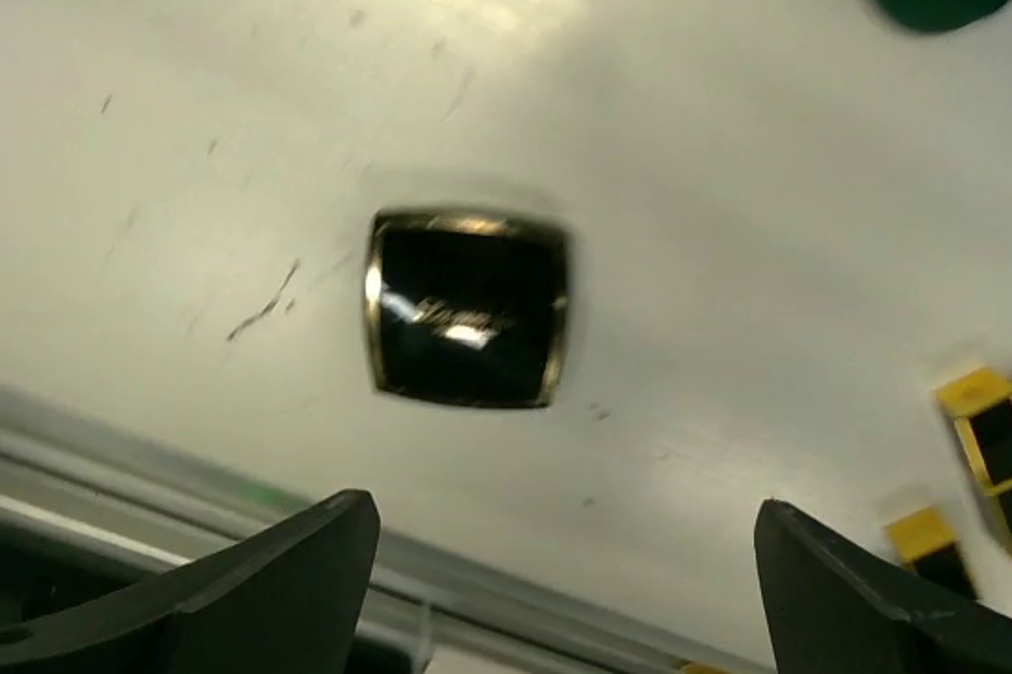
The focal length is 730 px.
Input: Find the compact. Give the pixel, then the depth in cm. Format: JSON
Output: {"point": [465, 309], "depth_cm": 23.7}
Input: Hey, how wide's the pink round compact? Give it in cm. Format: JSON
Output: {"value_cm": null}
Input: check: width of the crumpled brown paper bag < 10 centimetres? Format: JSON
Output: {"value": null}
